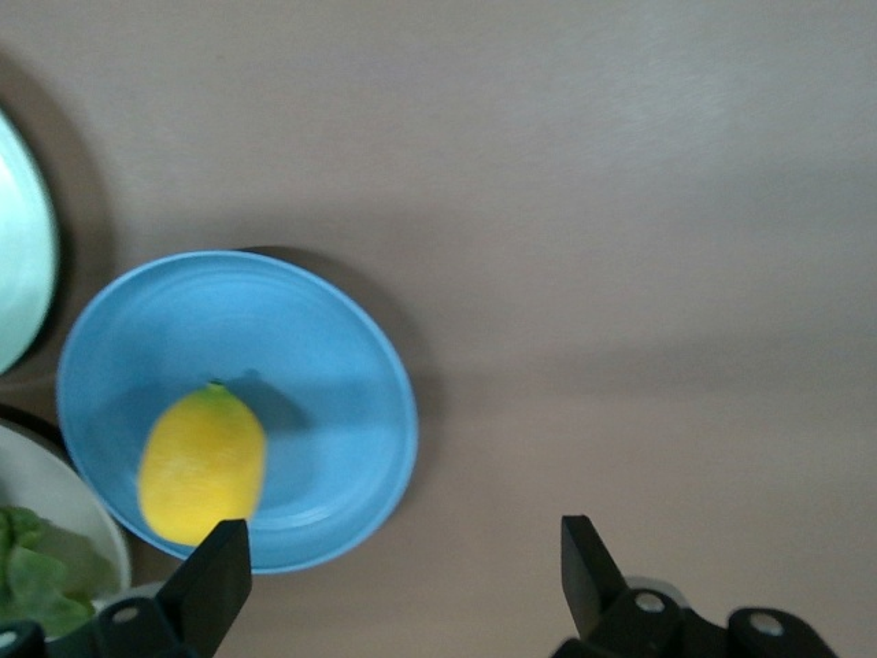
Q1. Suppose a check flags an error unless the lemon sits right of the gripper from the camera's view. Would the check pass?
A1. no

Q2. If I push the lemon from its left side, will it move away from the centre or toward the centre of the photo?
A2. toward the centre

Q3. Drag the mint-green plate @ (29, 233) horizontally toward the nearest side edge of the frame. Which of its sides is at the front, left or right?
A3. left

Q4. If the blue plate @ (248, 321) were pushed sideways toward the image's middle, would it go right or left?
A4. right

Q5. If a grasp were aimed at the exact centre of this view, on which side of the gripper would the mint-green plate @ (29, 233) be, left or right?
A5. left

